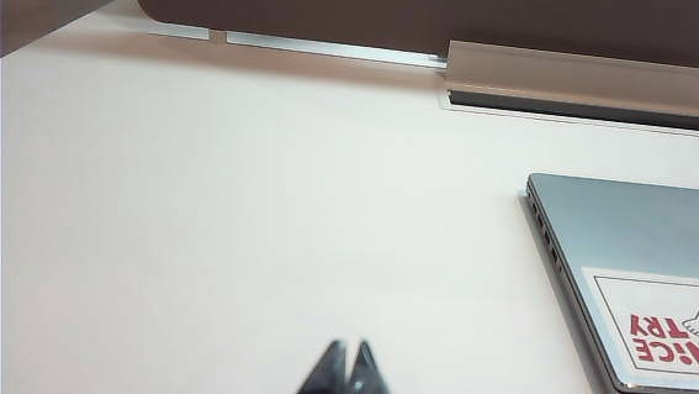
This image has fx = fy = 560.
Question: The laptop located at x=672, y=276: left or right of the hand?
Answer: Right

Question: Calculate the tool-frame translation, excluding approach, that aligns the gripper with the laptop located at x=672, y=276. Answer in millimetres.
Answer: 191 millimetres right, 190 millimetres down

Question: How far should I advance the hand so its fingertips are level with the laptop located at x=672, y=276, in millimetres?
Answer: 230 millimetres

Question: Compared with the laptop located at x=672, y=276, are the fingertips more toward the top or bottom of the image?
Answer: Bottom

